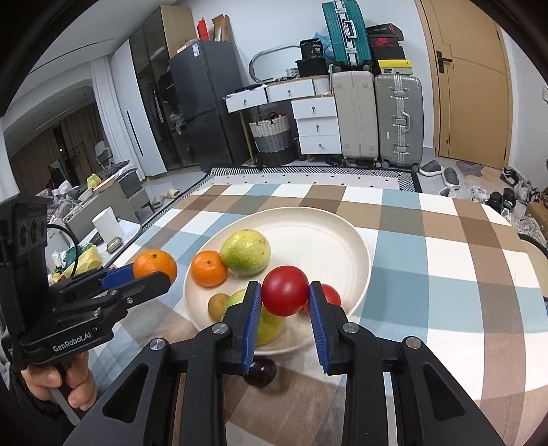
Input: From the camera's viewpoint, does the yellow-green citrus fruit at (245, 251) sit closer or farther than the small red tomato at (285, 290)?
Output: Farther
Input: Is the yellow-green citrus fruit at (245, 251) more than 20 millimetres wide from edge to edge? Reply YES or NO.
Output: YES
